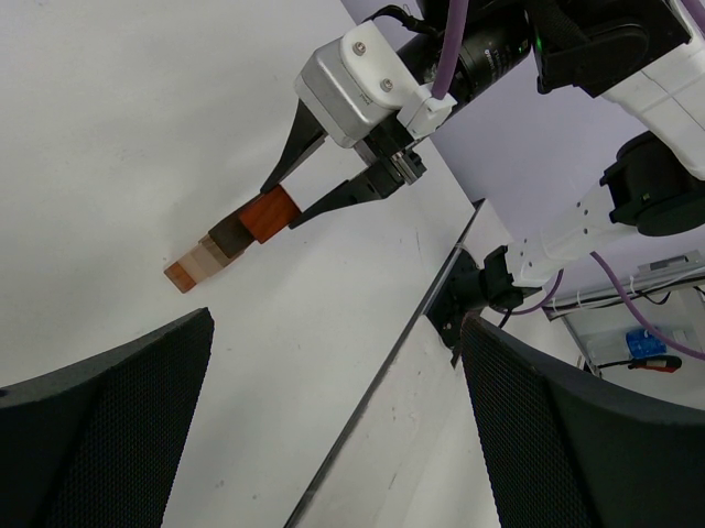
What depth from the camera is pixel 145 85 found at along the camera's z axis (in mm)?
473

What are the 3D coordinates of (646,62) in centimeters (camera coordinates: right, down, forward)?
(18.4, -12.8, 26.5)

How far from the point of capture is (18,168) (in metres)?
0.367

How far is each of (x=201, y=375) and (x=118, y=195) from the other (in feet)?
1.136

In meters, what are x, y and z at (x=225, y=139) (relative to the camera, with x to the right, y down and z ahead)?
(-0.154, -0.156, 0.525)

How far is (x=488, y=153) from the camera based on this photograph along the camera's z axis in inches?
34.49

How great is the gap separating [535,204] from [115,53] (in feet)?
2.560

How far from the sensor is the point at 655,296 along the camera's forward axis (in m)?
0.877

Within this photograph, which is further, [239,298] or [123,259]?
[239,298]

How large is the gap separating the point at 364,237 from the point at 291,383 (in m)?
0.252

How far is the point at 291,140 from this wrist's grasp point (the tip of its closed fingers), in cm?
18.3

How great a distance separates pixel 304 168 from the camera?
600 millimetres

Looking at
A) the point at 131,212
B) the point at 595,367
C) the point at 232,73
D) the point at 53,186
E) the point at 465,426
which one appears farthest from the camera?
the point at 595,367

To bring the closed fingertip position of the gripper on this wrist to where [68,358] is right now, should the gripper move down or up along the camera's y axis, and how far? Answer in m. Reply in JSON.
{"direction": "down", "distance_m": 0.058}

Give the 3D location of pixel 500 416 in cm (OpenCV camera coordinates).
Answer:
(3.7, 3.8, 10.7)

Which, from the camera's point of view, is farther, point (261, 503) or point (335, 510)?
point (335, 510)

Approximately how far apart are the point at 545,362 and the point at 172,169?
45.6 centimetres

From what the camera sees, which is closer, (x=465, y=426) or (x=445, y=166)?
(x=465, y=426)

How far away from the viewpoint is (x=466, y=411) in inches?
27.31

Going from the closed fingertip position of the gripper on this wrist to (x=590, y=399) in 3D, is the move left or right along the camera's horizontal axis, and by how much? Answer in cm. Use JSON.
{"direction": "right", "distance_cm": 4.8}

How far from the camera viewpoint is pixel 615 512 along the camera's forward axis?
0.065 metres

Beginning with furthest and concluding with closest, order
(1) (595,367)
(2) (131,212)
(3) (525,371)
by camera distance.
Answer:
(1) (595,367)
(2) (131,212)
(3) (525,371)

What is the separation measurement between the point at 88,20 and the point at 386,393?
55.2 centimetres

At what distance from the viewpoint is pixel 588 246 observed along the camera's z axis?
0.523 m

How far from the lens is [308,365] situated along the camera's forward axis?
0.510 metres

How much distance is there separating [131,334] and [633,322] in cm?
109.7

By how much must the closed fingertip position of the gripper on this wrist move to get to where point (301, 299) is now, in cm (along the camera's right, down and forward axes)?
(-5.5, 2.3, 38.2)
